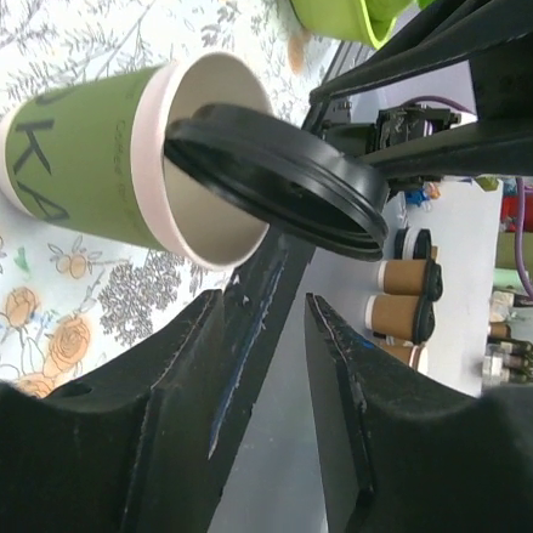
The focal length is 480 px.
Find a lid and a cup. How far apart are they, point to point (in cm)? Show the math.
Lid: at (281, 174), depth: about 13.6 cm
Cup: at (402, 317), depth: about 80.4 cm
Gap across the image: about 26.5 cm
Depth gap = 80.4 - 13.6 = 66.8 cm
Total distance = sqrt(gap across the image^2 + depth gap^2) = sqrt(26.5^2 + 66.8^2) = 71.9 cm
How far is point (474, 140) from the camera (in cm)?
15.9
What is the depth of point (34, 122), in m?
0.195
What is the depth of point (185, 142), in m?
0.151
